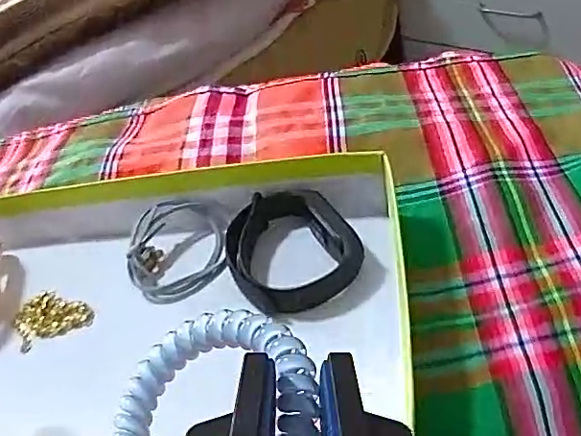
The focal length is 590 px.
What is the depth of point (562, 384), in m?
0.193
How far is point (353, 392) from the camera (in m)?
0.103
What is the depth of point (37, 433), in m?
0.215
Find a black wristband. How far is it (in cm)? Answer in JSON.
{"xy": [308, 205], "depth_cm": 26.8}
